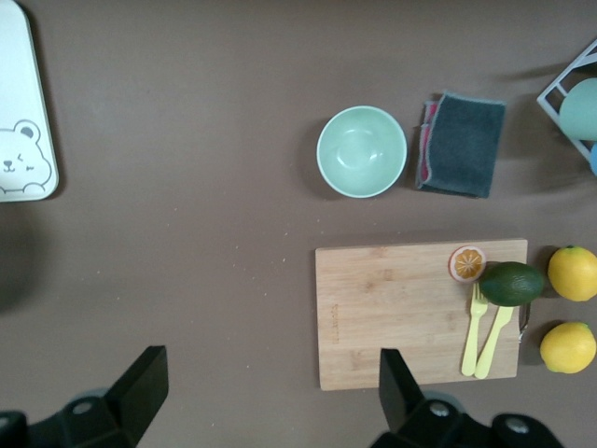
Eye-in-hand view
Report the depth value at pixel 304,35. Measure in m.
The camera is 0.499 m from pixel 304,35.
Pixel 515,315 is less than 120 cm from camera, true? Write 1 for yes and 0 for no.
1
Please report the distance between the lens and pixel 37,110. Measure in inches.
The camera is 19.7 in from pixel 37,110.
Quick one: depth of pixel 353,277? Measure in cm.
55.3 cm or so.
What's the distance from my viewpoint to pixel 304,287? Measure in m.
I'd say 0.567 m.
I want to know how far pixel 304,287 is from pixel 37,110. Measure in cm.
approx 45.8 cm
